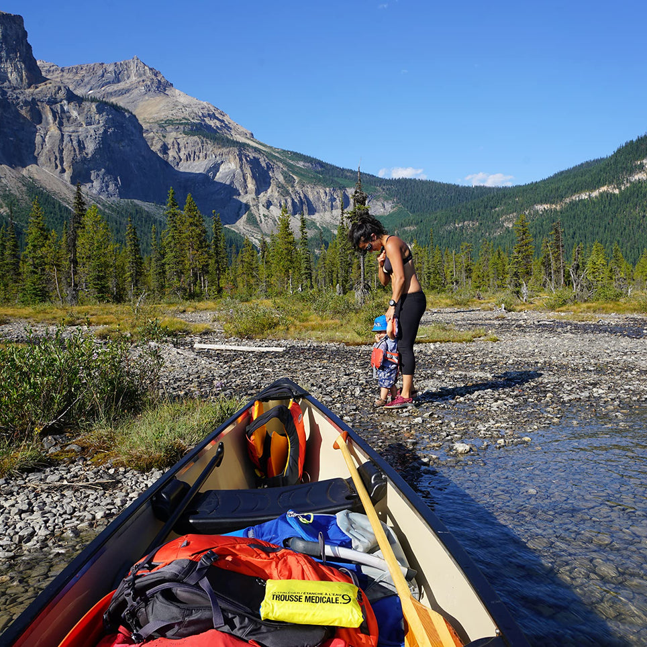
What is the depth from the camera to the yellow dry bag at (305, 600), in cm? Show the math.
Edges: (260, 602), (361, 610)
Real span across the view ≈ 36.4 cm
Span in the image = sqrt((361 - 260)^2 + (610 - 602)^2) = 101 px
Focal length ≈ 460 px
Depth = focal length * real span / span in the image = 460 * 36.4 / 101 = 165.8 cm
